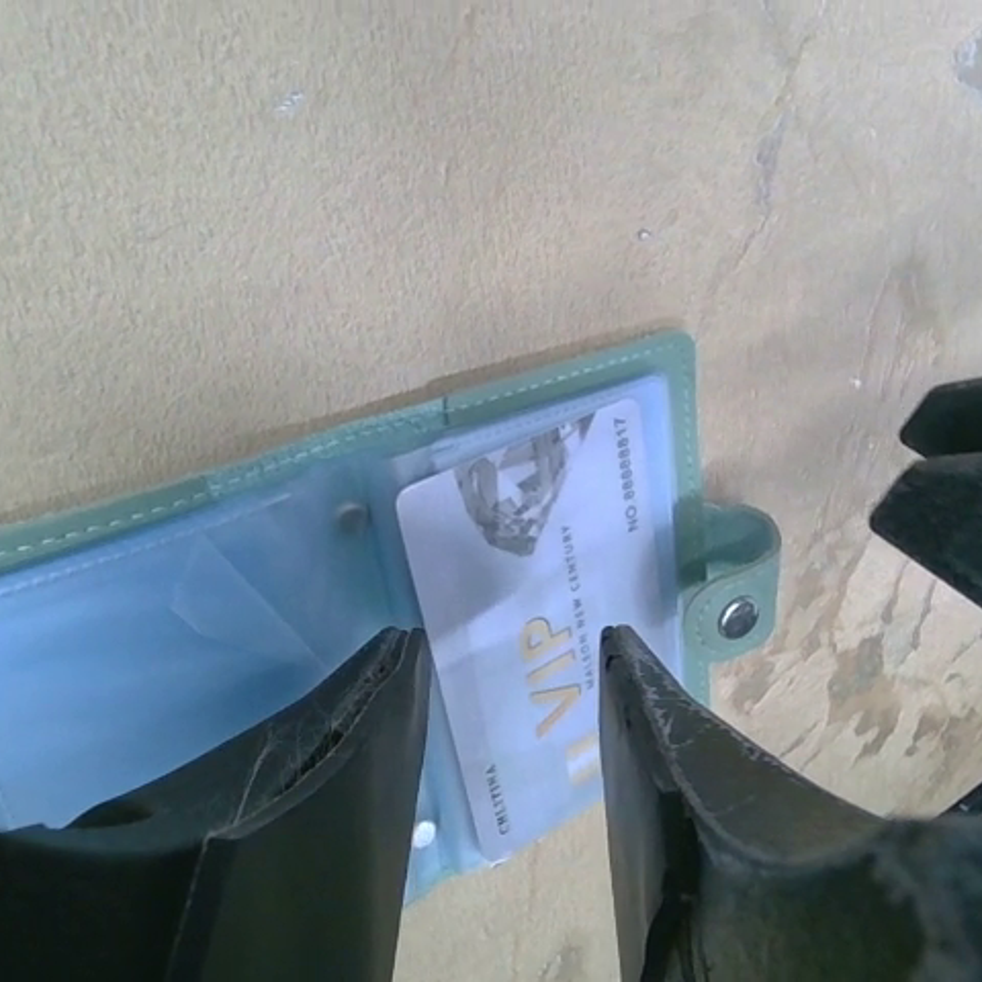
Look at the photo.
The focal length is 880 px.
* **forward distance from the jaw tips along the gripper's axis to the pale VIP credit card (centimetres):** 3
